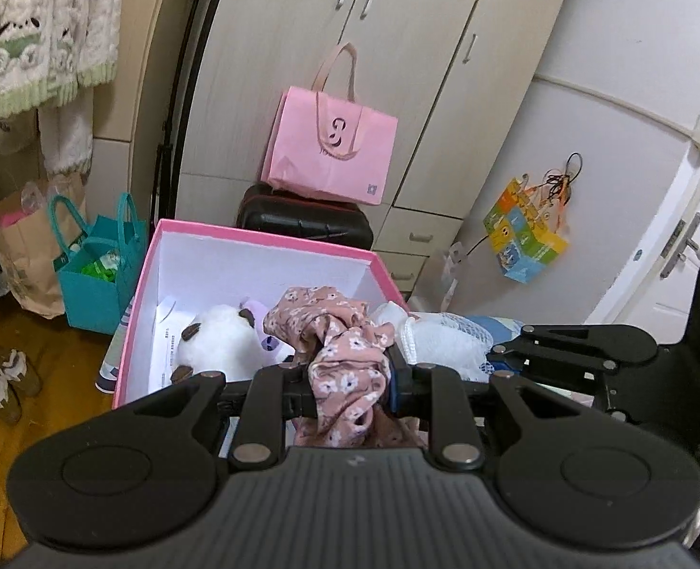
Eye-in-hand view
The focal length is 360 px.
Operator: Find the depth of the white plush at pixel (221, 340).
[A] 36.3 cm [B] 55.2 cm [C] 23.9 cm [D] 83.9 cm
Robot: [C]
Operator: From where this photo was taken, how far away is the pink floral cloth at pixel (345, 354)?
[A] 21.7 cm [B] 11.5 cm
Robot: [B]
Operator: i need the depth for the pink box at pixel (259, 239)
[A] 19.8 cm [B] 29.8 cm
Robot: [B]
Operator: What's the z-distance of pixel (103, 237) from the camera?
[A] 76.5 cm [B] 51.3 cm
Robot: [A]
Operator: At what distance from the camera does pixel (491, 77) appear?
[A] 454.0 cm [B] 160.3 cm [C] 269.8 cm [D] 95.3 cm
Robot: [D]
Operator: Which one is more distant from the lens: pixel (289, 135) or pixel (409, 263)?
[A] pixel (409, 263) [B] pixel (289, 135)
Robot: [A]
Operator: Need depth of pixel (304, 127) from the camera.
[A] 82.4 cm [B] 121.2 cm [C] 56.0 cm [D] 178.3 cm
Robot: [A]
